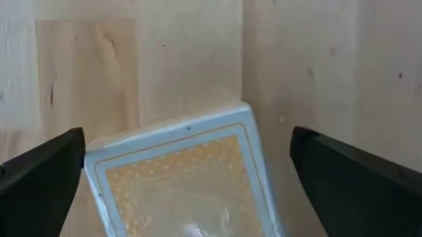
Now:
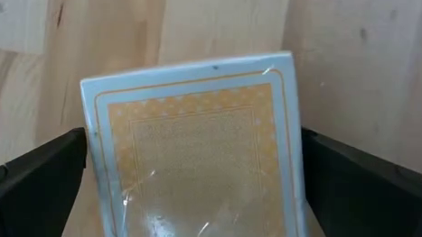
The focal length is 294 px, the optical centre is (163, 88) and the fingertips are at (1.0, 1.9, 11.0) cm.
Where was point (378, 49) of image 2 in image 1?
[324, 83]
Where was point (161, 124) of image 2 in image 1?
[151, 179]
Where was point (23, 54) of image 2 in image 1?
[25, 132]
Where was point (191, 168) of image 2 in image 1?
[181, 212]
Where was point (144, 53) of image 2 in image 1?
[126, 118]
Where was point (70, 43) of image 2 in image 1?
[63, 118]
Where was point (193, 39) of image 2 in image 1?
[166, 100]
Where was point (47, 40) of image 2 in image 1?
[44, 118]
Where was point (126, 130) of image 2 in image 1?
[124, 188]
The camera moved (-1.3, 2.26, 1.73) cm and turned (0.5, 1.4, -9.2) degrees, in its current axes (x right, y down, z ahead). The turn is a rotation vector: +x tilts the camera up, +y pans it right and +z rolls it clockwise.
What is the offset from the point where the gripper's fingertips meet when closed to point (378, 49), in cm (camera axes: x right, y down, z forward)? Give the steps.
Match in image 1: (324, 83)
Lens distortion: small
With the camera's turn undone = (324, 83) rotated by (-0.5, -1.4, 9.2) degrees = (313, 111)
Parallax in x = 313 - 378 = -65 px
Pixels from centre = 313 - 163 = 150 px
Depth = (focal length * move right - pixels from centre * move ahead) / parallax = (294 * (-1.3) - 150 * 1.73) / (-65) = (-382.2 - 259.5) / (-65) = -641.7 / (-65) = 9.9 cm
Right of the camera = (x - centre x) * depth / focal length = (378 - 163) * 9.9 / 294 = 7.2 cm
Down from the camera = (y - centre y) * depth / focal length = (49 - 88) * 9.9 / 294 = -1.3 cm
From the fingertips = (right, down, depth) - fingertips = (7.2, -1.3, 9.9) - (1.0, 1.9, 11.0) = (6.2, -3.2, -1.1) cm
Between the fingers? no
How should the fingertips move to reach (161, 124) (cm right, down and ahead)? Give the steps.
Match in image 1: (151, 179)
Lens distortion: small
With the camera's turn undone = (151, 179) rotated by (-0.5, -1.4, 9.2) degrees = (129, 178)
Parallax in y = 178 - 124 = 54 px
Pixels from centre = 178 - 88 = 90 px
Depth = (focal length * move down - pixels from centre * move ahead) / parallax = (294 * 2.26 - 90 * 1.73) / 54 = (664.44 - 155.7) / 54 = 508.74 / 54 = 9.4 cm
Right of the camera = (x - centre x) * depth / focal length = (161 - 163) * 9.4 / 294 = -0.1 cm
Down from the camera = (y - centre y) * depth / focal length = (124 - 88) * 9.4 / 294 = 1.2 cm
From the fingertips = (right, down, depth) - fingertips = (-0.1, 1.2, 9.4) - (1.0, 1.9, 11.0) = (-1.1, -0.7, -1.6) cm
Between the fingers? maybe
